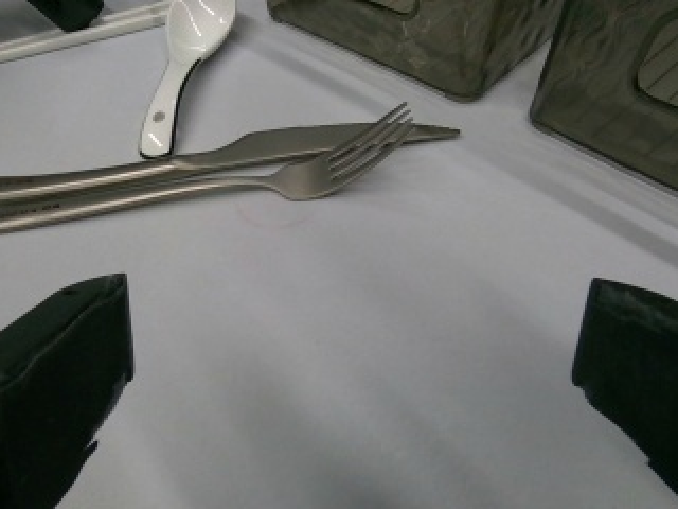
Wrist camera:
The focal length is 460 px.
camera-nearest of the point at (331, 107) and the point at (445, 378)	The point at (445, 378).
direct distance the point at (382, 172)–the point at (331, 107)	2.0 in.
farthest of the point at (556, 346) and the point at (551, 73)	The point at (551, 73).
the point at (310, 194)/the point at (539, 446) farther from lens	The point at (310, 194).
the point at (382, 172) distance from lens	7.8 in.
